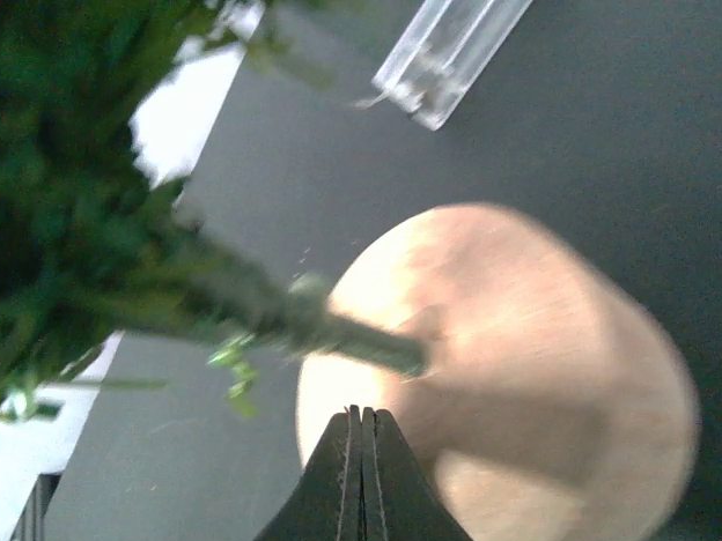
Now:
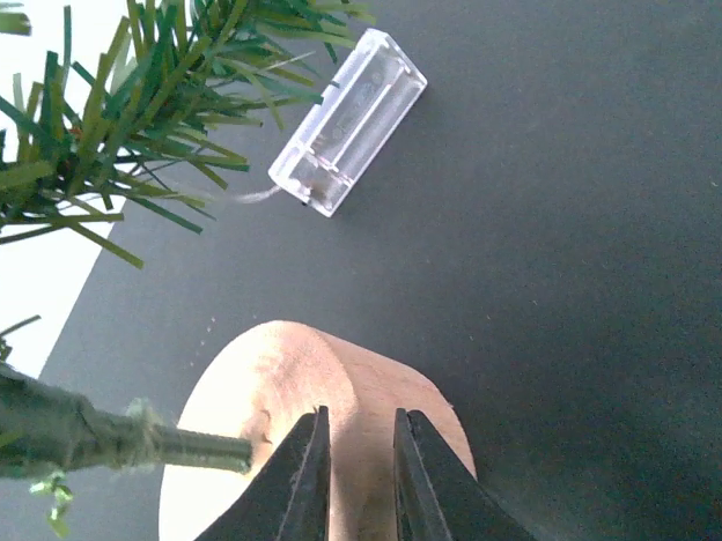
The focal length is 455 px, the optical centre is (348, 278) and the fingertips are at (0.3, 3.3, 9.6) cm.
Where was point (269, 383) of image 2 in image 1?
[436, 274]
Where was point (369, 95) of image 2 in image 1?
out of view
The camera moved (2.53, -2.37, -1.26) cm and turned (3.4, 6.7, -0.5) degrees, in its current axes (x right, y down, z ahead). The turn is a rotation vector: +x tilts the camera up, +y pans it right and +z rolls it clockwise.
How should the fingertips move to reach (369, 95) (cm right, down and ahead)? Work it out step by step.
Same point in image 1: out of view, so can't triangulate
Estimated depth ≈ 19.0 cm
Right of the camera = (x − centre x) × depth ÷ focal length = (369 − 348) × 19.0 ÷ 455 = 0.9 cm
Down from the camera = (y − centre y) × depth ÷ focal length = (95 − 278) × 19.0 ÷ 455 = -7.6 cm
Offset = (right, down, depth) − fingertips = (0.9, -7.6, 19.0) − (0.3, 3.3, 9.6) = (0.6, -10.9, 9.4) cm
Would closing now pinch that exact spot? no
